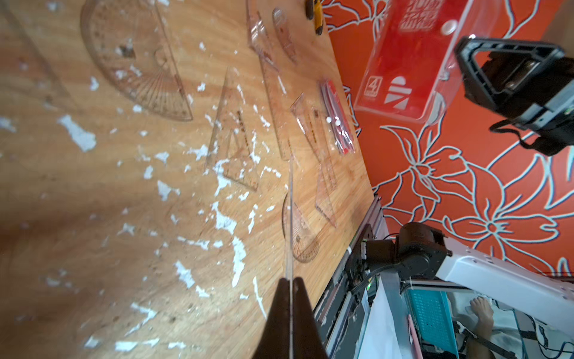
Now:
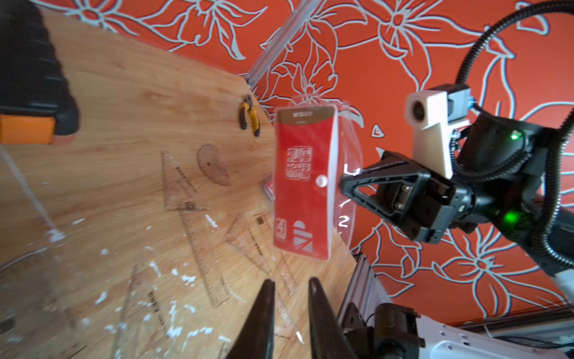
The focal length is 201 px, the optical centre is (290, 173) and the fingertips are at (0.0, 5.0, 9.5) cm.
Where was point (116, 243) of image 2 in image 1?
[211, 45]
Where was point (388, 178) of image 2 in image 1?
[517, 46]
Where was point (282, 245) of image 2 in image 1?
[370, 104]
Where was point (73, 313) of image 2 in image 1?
[181, 83]
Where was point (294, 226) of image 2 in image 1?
[391, 83]
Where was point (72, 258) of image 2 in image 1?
[176, 31]
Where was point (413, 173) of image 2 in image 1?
[550, 45]
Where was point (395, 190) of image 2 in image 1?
[514, 67]
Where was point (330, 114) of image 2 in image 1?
out of view
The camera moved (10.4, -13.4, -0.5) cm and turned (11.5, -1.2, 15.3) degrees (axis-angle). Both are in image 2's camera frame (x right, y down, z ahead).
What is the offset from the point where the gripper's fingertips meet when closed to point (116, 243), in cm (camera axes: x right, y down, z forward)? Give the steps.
In image 1: (211, 45)
Lens distortion: small, but non-square pixels can throw off triangulation
Depth: about 24.0 cm
Right of the camera: about -20.8 cm
Down from the camera: about 7.8 cm
From the fingertips = (right, down, depth) - fingertips = (-20.8, 7.8, 24.0) - (0.0, 5.0, 9.5) = (-20.8, 2.8, 14.5) cm
Would closing now pinch that exact spot? no
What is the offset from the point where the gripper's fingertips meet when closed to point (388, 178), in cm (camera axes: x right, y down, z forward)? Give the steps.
In image 1: (517, 46)
Lens distortion: small
Without the rotation = (517, 46) rotated by (-11.5, 1.2, -15.3) degrees = (466, 46)
Parallax in y = 46 - 178 = -132 px
Pixels from centre = 46 - 173 = -127 px
Depth = (focal length * move down - pixels from centre * move ahead) / parallax = (201 * (-13.4) - (-127) * (-0.5)) / (-132) = (-2693.4 - 63.5) / (-132) = -2756.9 / (-132) = 20.9 cm
Right of the camera = (x - centre x) * depth / focal length = (388 - 290) * 20.9 / 201 = 10.2 cm
Down from the camera = (y - centre y) * depth / focal length = (178 - 173) * 20.9 / 201 = 0.5 cm
From the fingertips = (right, down, depth) - fingertips = (10.2, 0.5, 20.9) - (0.0, 5.0, 9.5) = (10.2, -4.5, 11.4) cm
Would closing now pinch that exact spot? no
